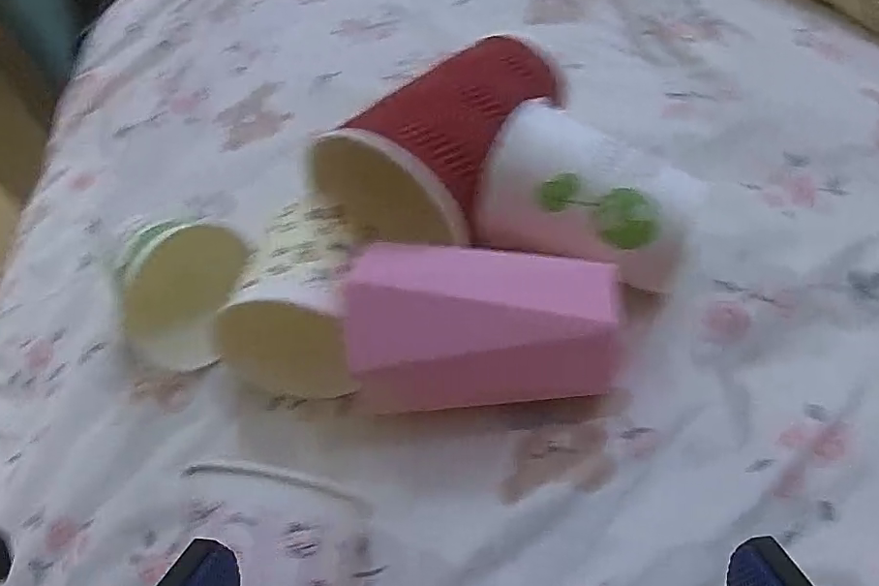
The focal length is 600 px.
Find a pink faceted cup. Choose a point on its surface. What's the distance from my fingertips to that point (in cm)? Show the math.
Where the fingertips would meet: pixel (487, 539), depth ≈ 12.9 cm
Pink faceted cup: pixel (483, 331), depth ≈ 20.3 cm
Ahead = object depth - fingertip depth = 20.3 - 12.9 = 7.4 cm
Right of the fingertips ≈ -0.1 cm
Down from the fingertips ≈ -5.1 cm
Straight-line distance = √(ahead² + right² + down²) = √(7.4² + (-0.1)² + (-5.1)²) = 9.0 cm
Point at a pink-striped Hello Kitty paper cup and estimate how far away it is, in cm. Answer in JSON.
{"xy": [289, 583], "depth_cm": 17.3}
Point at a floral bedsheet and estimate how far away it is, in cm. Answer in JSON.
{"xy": [846, 331], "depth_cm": 22.1}
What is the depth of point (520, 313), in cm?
20.2
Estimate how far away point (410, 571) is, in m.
0.214
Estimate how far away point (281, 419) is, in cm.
26.0
